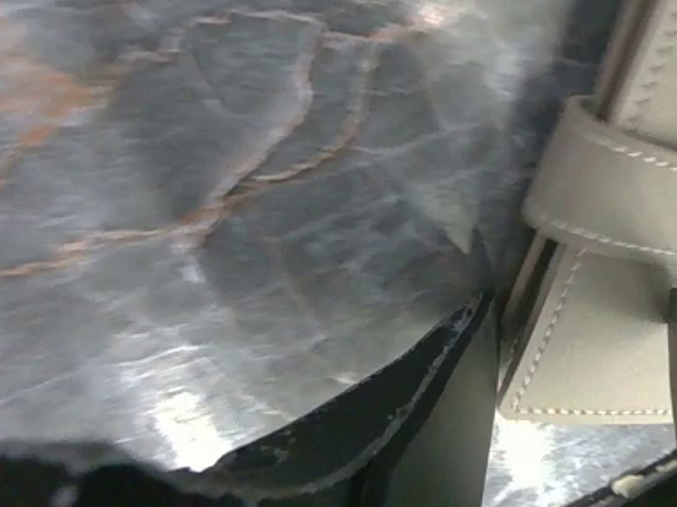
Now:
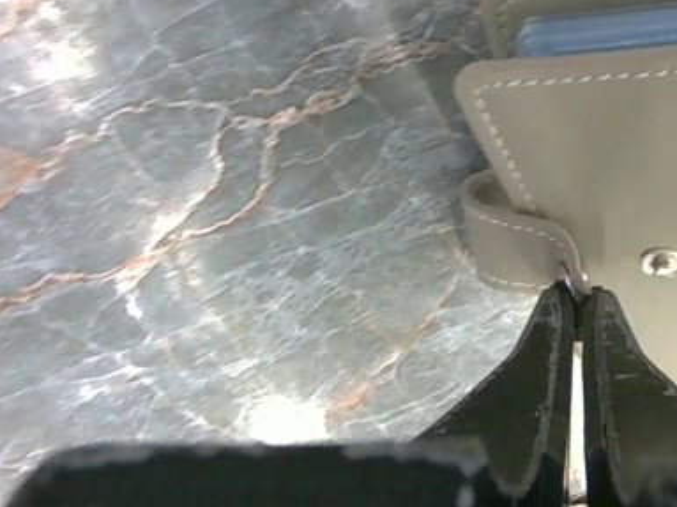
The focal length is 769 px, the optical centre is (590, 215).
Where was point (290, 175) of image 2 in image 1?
[386, 108]
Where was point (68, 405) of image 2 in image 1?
[107, 394]
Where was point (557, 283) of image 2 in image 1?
moved
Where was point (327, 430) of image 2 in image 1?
hidden
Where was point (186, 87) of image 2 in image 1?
out of view
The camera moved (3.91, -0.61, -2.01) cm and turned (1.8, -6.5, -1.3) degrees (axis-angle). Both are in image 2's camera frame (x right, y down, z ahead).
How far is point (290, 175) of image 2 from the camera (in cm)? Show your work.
Same point in image 1: (386, 108)
Lens distortion: small
Without the rotation = (386, 108) rotated by (-1.8, 6.5, 1.3) degrees = (480, 131)
Parallax in x = 480 - 290 = 190 px
Pixels from centre = 480 - 590 = -110 px
Depth = (focal length * move right - pixels from centre * move ahead) / parallax = (769 * 3.91 - (-110) * (-2.01)) / 190 = (3006.79 - 221.1) / 190 = 2785.69 / 190 = 14.7 cm
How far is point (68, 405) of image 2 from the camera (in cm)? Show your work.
Same point in image 1: (107, 394)
Lens distortion: too large to triangulate
Depth by eye ≈ 14.9 cm
